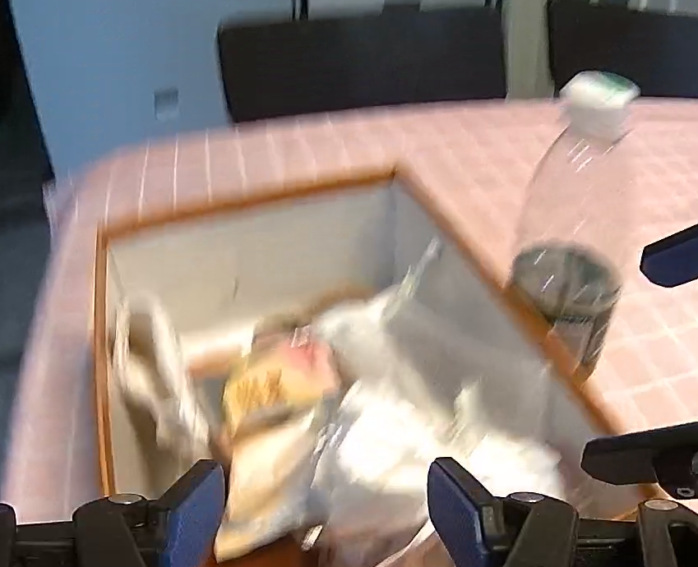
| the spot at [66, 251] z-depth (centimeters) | 57 |
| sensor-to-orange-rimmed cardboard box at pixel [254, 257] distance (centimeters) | 43 |
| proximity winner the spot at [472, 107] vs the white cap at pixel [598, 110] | white cap at pixel [598, 110] |
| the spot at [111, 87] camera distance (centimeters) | 192 |
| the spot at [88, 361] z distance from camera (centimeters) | 45 |
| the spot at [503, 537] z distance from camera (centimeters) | 10 |
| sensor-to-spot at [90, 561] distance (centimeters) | 8 |
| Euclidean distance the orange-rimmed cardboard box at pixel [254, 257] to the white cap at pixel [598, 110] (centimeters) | 26 |
